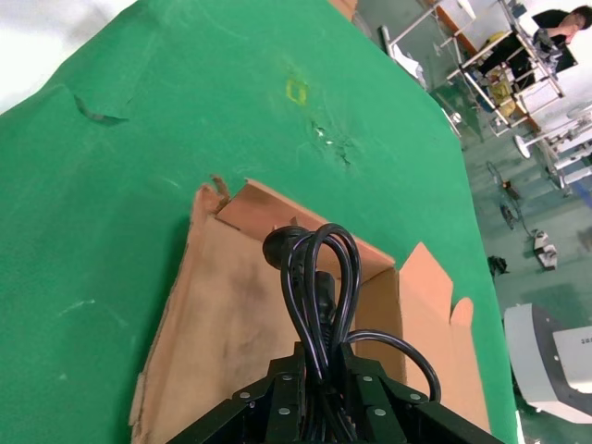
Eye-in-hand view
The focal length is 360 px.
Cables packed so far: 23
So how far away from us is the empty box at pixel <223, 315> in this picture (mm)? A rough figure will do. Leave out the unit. 275
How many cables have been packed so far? 23 cables
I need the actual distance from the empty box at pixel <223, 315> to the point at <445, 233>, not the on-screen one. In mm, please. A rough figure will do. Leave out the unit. 420
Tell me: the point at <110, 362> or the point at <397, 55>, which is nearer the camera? point at <110, 362>
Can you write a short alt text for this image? A black gripper holds a bundled cable above an open cardboard box on a green surface.
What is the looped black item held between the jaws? It is a bundled black cable.
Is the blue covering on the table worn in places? The covering is green, and yes, it has worn spots.
